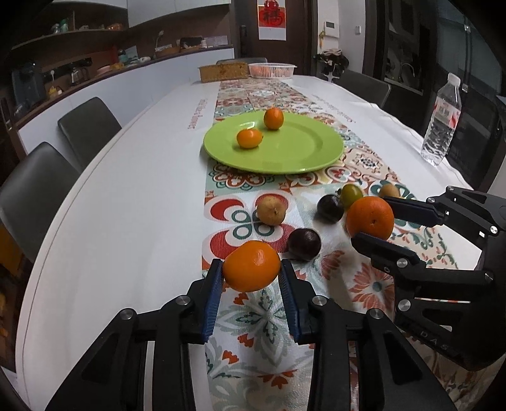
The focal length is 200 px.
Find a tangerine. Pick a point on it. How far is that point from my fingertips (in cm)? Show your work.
Where the fingertips would meet: pixel (250, 265), depth: about 13.1 cm
Tangerine: pixel (251, 266), depth: about 10.5 cm
Forward = object depth - fingertip depth = 10.5 - 13.1 = -2.6 cm
Right of the fingertips: about 0.1 cm
Down from the fingertips: about -0.6 cm
Straight-line distance = sqrt(forward^2 + right^2 + down^2) = sqrt((-2.6)^2 + 0.1^2 + (-0.6)^2) = 2.7 cm
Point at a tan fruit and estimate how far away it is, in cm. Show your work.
Pixel: (271, 211)
Edges: (267, 224), (275, 195)
Size in the image = sqrt((275 - 267)^2 + (224 - 195)^2) = 30 px
Actual size: about 2.8 cm
Depth = focal length * actual size / size in the image = 200 * 2.8 / 30 = 18.7 cm
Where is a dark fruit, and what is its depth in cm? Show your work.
Pixel: (305, 244)
Edges: (286, 245), (321, 245)
Size in the image = 321 - 286 = 35 px
Actual size: about 2.9 cm
Depth = focal length * actual size / size in the image = 200 * 2.9 / 35 = 16.6 cm
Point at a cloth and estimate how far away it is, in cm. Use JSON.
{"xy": [262, 319], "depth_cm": 13.0}
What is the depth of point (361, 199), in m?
0.14
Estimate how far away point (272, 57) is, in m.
1.77
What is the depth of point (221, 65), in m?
0.78
